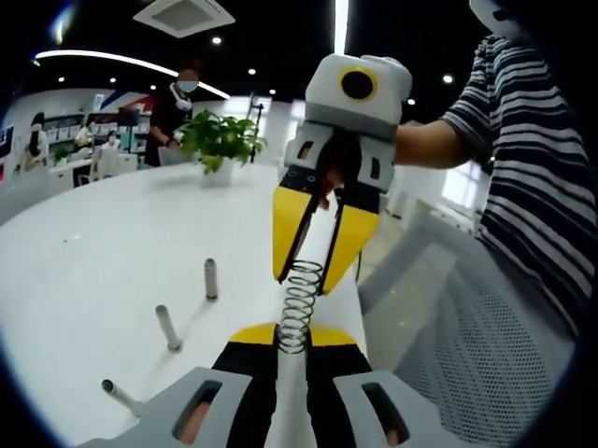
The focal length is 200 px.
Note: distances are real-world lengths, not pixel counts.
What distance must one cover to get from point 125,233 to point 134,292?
7.83 inches

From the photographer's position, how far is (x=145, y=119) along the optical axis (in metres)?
2.899

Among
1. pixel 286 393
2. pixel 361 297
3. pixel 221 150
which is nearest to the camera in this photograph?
pixel 286 393

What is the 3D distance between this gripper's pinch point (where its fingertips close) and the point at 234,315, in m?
0.130

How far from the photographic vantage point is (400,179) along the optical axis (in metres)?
4.053

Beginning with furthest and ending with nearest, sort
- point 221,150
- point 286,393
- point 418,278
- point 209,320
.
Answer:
1. point 221,150
2. point 418,278
3. point 209,320
4. point 286,393

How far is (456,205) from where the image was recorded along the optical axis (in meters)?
2.711

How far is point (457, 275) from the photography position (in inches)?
7.39

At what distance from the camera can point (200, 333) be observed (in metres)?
0.174

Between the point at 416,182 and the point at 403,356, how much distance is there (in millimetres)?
4379

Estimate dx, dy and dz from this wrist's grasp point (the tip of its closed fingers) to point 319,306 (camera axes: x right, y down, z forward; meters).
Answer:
(0.028, 0.044, 0.139)

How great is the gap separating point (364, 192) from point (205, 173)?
76.1cm

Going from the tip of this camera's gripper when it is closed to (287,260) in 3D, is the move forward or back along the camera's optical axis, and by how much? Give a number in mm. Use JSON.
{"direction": "back", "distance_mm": 25}

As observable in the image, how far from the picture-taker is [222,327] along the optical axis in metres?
0.192

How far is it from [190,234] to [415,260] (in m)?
0.410

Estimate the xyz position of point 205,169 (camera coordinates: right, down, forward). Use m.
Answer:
(-0.364, -0.246, 0.706)

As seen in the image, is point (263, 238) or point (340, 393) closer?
point (340, 393)

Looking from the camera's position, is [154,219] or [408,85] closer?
[408,85]

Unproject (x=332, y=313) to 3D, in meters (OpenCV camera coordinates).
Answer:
(0.048, 0.110, 0.246)

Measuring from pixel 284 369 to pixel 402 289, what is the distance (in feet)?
0.661

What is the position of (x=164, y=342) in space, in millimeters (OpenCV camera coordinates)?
(-136, 115, 147)

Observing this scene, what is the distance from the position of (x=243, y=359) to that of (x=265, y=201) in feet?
2.118

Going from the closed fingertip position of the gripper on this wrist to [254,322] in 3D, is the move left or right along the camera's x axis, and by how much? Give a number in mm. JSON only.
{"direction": "left", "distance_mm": 52}

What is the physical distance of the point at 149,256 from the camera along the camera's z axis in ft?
0.876

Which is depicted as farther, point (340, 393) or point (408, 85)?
point (408, 85)

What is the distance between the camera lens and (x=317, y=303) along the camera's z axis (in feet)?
0.850

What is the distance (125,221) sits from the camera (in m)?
0.347
